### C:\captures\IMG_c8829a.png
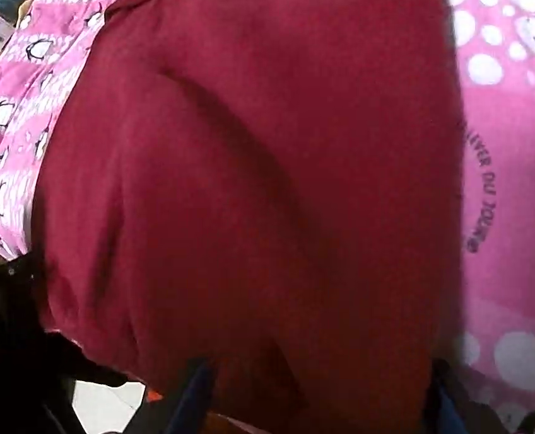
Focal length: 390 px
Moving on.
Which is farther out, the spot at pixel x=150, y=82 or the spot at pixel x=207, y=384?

The spot at pixel x=150, y=82.

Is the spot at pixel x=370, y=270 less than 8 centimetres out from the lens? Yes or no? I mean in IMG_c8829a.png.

No.

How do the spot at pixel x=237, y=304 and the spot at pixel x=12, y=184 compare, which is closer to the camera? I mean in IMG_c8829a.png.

The spot at pixel x=237, y=304.

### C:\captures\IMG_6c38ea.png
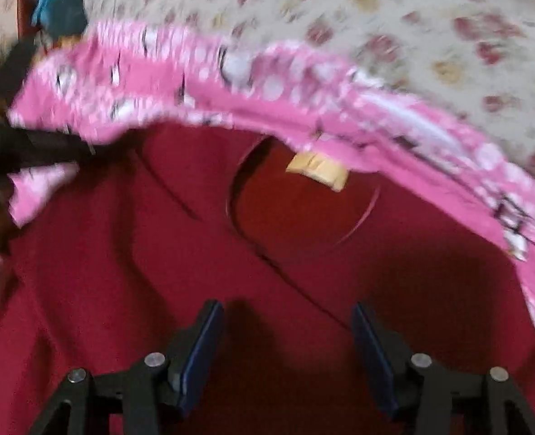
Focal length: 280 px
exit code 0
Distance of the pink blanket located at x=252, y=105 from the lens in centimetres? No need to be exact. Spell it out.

Twenty-five centimetres.

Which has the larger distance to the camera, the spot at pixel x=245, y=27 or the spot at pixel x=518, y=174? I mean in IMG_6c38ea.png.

The spot at pixel x=245, y=27.

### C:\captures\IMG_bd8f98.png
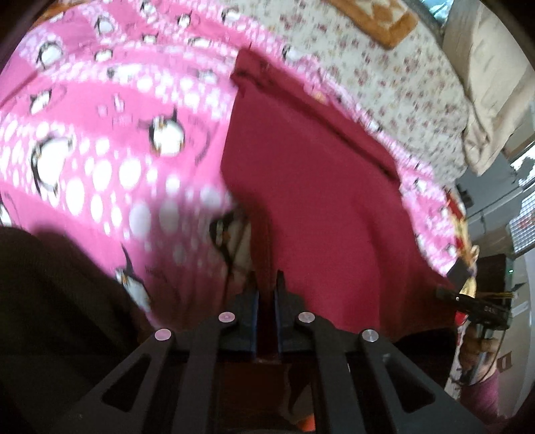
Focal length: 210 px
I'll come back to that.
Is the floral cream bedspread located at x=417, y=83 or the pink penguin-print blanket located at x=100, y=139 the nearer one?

The pink penguin-print blanket.

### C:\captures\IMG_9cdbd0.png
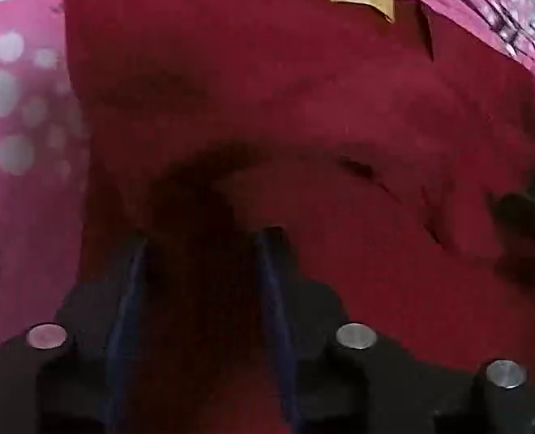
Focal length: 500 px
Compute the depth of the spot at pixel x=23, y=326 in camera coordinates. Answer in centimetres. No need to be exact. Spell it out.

Thirteen centimetres.

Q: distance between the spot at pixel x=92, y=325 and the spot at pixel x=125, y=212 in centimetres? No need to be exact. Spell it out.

Seven centimetres.

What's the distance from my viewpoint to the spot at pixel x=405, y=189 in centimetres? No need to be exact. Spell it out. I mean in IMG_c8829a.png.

Twelve centimetres.

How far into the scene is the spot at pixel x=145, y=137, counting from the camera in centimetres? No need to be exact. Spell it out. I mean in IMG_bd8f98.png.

Fourteen centimetres.

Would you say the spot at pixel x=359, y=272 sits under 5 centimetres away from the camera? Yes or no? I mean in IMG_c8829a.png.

No.

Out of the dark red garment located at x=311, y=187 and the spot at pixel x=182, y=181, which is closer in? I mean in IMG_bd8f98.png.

The spot at pixel x=182, y=181.

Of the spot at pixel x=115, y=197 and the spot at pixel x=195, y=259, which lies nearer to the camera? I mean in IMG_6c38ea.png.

The spot at pixel x=195, y=259.

